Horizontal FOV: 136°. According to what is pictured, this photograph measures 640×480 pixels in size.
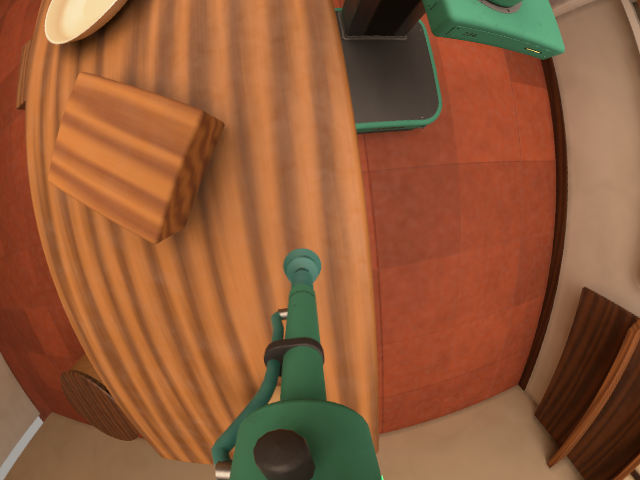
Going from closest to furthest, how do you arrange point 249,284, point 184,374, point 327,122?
point 327,122
point 249,284
point 184,374

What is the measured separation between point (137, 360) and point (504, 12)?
92.9 centimetres

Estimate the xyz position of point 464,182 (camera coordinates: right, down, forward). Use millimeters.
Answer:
(774, -308, 1275)

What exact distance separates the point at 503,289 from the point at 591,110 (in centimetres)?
130.7

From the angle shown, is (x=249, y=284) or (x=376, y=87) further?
(x=376, y=87)

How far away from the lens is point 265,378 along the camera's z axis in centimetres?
10.1

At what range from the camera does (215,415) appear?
455 mm

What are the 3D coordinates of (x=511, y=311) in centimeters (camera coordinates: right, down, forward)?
(136.9, 51.1, 153.5)

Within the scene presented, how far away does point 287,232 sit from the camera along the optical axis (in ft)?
1.198

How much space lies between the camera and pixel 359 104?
0.909 metres

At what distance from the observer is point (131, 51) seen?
0.893ft

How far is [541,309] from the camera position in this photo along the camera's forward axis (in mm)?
1572

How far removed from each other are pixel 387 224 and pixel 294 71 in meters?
1.075

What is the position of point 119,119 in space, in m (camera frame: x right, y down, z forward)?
(-0.229, -0.138, 0.225)

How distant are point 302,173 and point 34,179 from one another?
0.539 metres

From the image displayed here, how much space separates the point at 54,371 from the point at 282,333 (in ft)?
10.381

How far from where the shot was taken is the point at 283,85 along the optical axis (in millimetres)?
313

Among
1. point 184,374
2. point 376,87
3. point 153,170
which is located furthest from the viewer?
point 376,87

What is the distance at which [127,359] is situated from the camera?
1.341 ft

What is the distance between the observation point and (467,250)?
1378 millimetres

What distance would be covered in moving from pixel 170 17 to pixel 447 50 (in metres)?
1.401

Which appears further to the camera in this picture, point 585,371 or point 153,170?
point 585,371
